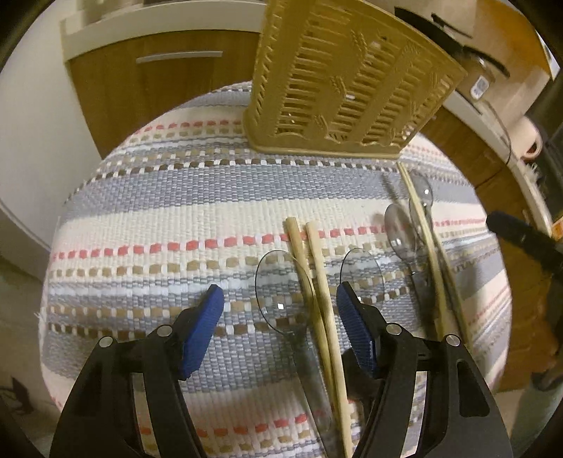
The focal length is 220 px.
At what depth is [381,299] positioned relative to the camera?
5.84 inches

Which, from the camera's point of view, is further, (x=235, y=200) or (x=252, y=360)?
(x=235, y=200)

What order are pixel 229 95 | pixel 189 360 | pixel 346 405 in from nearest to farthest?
pixel 189 360 < pixel 346 405 < pixel 229 95

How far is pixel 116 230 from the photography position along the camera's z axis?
0.404 ft

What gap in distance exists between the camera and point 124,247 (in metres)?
0.120

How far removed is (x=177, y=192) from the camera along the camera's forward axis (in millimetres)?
146

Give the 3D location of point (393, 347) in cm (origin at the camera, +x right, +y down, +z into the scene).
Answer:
(4.2, 4.3, 6.5)

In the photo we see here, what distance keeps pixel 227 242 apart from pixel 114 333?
4.00 inches

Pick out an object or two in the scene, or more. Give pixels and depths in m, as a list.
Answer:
- striped woven mat (158, 218): 0.135 m
- tan slatted utensil basket (348, 81): 0.121 m

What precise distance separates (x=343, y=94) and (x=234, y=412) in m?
0.227

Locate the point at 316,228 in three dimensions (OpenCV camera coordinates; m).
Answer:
(0.026, -0.004, 0.161)

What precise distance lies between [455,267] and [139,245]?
29.9 centimetres

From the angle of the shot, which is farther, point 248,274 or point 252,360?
point 248,274

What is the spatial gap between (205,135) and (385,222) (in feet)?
0.595

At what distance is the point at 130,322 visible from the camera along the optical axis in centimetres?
10.3

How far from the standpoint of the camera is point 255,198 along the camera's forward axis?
0.522ft

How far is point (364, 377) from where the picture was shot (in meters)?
0.120

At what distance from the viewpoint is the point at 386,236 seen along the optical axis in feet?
0.569
